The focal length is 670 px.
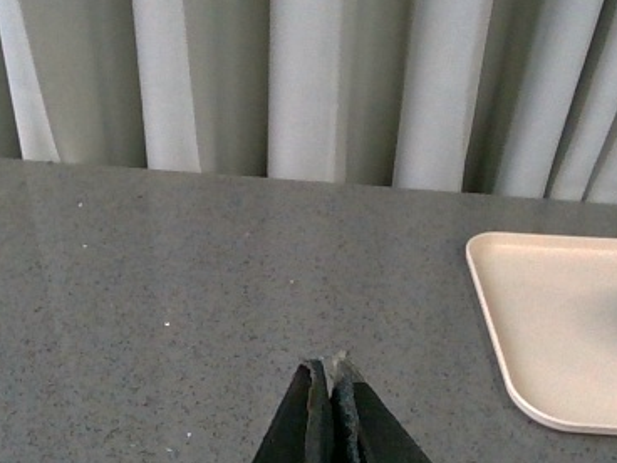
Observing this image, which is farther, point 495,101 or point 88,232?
point 495,101

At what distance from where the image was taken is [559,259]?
0.593 meters

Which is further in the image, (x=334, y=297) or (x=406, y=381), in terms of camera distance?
(x=334, y=297)

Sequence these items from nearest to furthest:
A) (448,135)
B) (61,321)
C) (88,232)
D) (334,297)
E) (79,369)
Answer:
(79,369) < (61,321) < (334,297) < (88,232) < (448,135)

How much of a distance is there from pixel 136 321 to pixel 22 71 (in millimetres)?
302

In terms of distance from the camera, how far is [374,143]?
705 millimetres

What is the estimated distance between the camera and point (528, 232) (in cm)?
63.0

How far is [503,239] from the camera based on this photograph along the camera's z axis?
60.4 centimetres

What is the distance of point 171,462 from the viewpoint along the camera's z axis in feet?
1.236

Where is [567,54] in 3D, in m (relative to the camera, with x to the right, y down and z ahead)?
(0.229, -0.157, 0.611)

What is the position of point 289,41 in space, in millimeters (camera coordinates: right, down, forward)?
(-19, -174, 616)

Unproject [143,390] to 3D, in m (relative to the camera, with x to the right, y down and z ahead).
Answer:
(-0.107, 0.103, 0.425)

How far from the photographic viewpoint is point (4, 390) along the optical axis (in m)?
0.415

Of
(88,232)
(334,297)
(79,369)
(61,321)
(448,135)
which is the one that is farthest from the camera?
(448,135)

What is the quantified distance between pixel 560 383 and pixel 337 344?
151mm

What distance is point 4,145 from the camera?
72.4 cm

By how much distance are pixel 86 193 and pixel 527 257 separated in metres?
0.417

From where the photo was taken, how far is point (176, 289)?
0.522 metres

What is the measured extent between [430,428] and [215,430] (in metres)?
0.131

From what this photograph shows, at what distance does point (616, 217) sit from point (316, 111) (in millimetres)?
309

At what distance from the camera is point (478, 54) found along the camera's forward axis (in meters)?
0.617

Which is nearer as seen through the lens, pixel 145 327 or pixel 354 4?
pixel 145 327

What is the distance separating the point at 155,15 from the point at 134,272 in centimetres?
23.8
